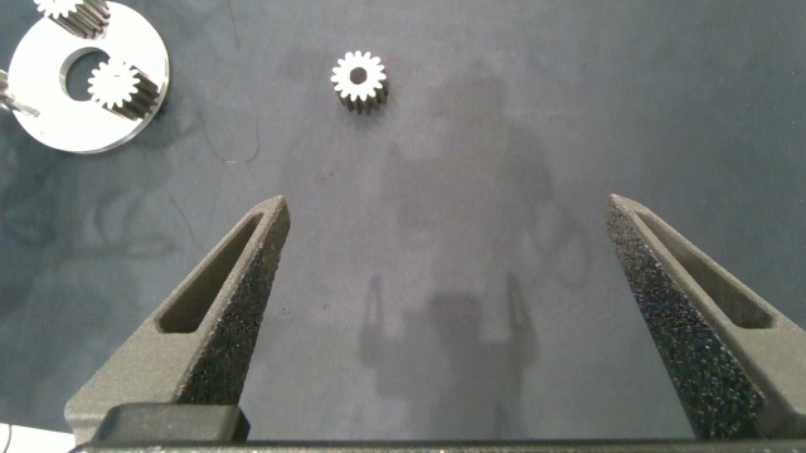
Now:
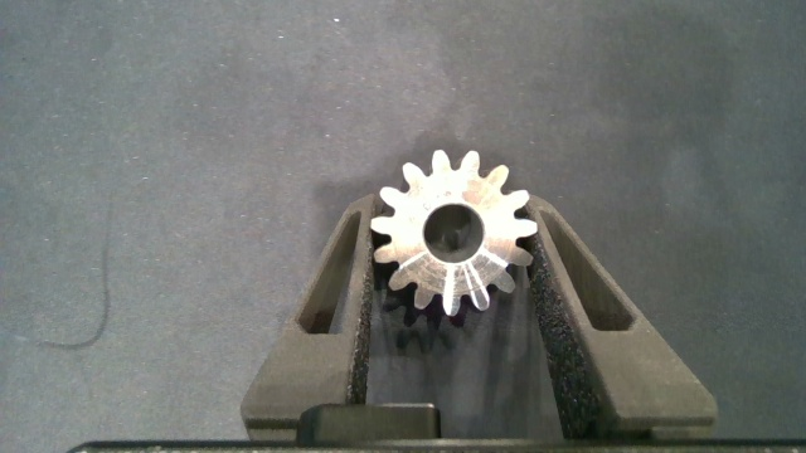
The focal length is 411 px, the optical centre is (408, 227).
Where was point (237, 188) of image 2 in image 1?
[304, 91]
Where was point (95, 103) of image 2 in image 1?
[251, 73]
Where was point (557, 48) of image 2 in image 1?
[409, 24]
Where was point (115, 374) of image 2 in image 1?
[263, 168]
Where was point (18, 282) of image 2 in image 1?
[226, 140]
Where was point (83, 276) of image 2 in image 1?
[249, 133]
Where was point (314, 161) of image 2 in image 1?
[330, 76]
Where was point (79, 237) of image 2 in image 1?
[247, 119]
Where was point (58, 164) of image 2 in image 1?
[239, 95]
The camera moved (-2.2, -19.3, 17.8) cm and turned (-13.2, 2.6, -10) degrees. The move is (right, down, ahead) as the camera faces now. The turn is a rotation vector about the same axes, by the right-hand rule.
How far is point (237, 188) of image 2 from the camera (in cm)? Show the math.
Same point in image 1: (304, 91)
Lens distortion: small
With the camera's turn undone = (304, 91) rotated by (13.2, -2.6, 10) degrees = (308, -48)
Parallax in y = -48 - 188 = -236 px
Pixels from centre = -48 - 227 = -275 px
Depth = (focal length · move down - pixels from centre · move ahead) / parallax = (411 · (-19.3) - (-275) · 17.8) / (-236) = (-7932.3 - (-4895)) / (-236) = -3037.3 / (-236) = 12.9 cm
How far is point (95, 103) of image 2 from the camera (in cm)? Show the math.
Same point in image 1: (251, 73)
Lens distortion: small
With the camera's turn undone = (251, 73) rotated by (13.2, -2.6, 10) degrees = (249, -84)
Parallax in y = -84 - 103 = -187 px
Pixels from centre = -84 - 227 = -311 px
Depth = (focal length · move down - pixels from centre · move ahead) / parallax = (411 · (-19.3) - (-311) · 17.8) / (-187) = (-7932.3 - (-5535.8)) / (-187) = -2396.5 / (-187) = 12.8 cm
